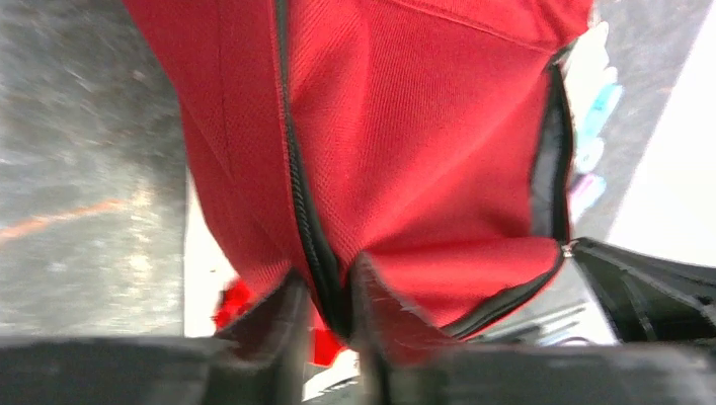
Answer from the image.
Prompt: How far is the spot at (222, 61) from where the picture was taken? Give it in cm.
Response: 13.5

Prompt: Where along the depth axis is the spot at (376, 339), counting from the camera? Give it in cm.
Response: 7.4

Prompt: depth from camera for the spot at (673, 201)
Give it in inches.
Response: 29.6

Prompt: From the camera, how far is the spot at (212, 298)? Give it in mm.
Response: 269

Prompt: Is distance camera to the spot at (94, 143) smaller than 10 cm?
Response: No.

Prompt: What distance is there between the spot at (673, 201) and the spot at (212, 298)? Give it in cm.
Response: 78.9

